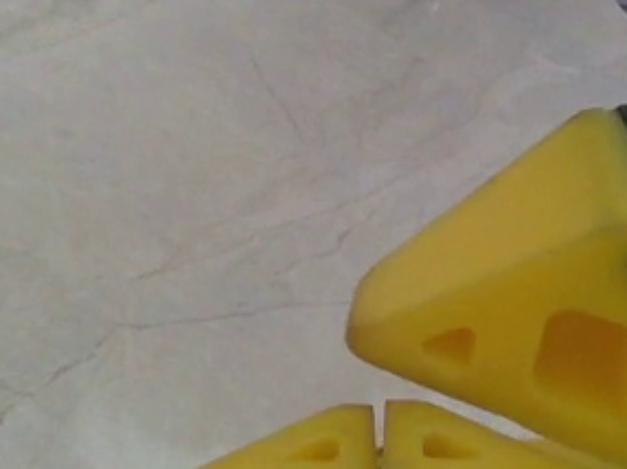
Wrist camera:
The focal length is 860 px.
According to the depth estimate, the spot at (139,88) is 32.8 cm from the camera.
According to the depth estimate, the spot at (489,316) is 8.4 cm from the camera.
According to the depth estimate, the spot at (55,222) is 28.5 cm from the camera.
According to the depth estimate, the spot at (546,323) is 8.7 cm from the camera.
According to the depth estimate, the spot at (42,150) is 29.6 cm from the camera.
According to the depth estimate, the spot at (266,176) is 33.2 cm from the camera.
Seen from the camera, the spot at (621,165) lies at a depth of 8.4 cm.
